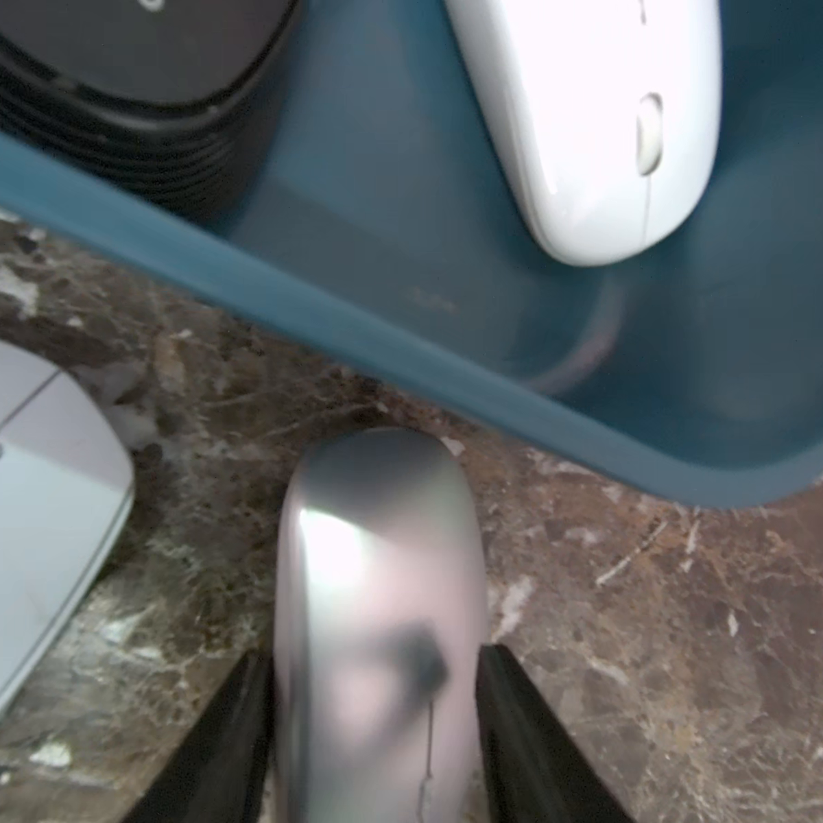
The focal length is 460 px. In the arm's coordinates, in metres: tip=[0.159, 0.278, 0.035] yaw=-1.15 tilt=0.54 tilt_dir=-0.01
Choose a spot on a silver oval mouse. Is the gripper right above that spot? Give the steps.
Silver oval mouse: at (383, 621)
Spot straight below the gripper: (373, 676)
Offset right in the picture ≈ 0.001 m
Offset up in the picture ≈ 0.010 m
Picture right, in the arm's axes = (cos(yaw), sin(yaw)) = (cos(-1.15), sin(-1.15)) = (0.408, -0.913)
Picture up, in the arm's axes = (-sin(yaw), cos(yaw)) = (0.913, 0.408)
Move = offset right × picture right + offset up × picture up = 0.001 × (0.408, -0.913) + 0.010 × (0.913, 0.408) = (0.010, 0.003) m
New position = tip + move = (0.159, 0.278) + (0.010, 0.003) = (0.169, 0.281) m
Distance to move = √(0.010² + 0.003²) = 0.010 m
Lined up (within 0.02 m)? 0.010 < 0.02, so yes
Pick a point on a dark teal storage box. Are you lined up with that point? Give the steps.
Dark teal storage box: at (378, 252)
Spot straight below the gripper: (373, 676)
Offset right in the picture ≈ 0.006 m
Offset up in the picture ≈ 0.089 m
Picture right, in the arm's axes = (cos(yaw), sin(yaw)) = (cos(-1.15), sin(-1.15)) = (0.408, -0.913)
Picture up, in the arm's axes = (-sin(yaw), cos(yaw)) = (0.913, 0.408)
Move = offset right × picture right + offset up × picture up = 0.006 × (0.408, -0.913) + 0.089 × (0.913, 0.408) = (0.084, 0.031) m
New position = tip + move = (0.159, 0.278) + (0.084, 0.031) = (0.243, 0.309) m
Distance to move = √(0.084² + 0.031²) = 0.090 m
Lined up (within 0.02 m)? 0.090 ≥ 0.02, so no
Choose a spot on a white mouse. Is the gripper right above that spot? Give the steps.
White mouse: at (597, 78)
Spot straight below the gripper: (373, 676)
Offset right in the picture ≈ 0.050 m
Offset up in the picture ≈ 0.121 m
Picture right, in the arm's axes = (cos(yaw), sin(yaw)) = (cos(-1.15), sin(-1.15)) = (0.408, -0.913)
Picture up, in the arm's axes = (-sin(yaw), cos(yaw)) = (0.913, 0.408)
Move = offset right × picture right + offset up × picture up = 0.050 × (0.408, -0.913) + 0.121 × (0.913, 0.408) = (0.131, 0.004) m
New position = tip + move = (0.159, 0.278) + (0.131, 0.004) = (0.290, 0.282) m
Distance to move = √(0.131² + 0.004²) = 0.131 m
Lined up (within 0.02 m)? 0.131 ≥ 0.02, so no
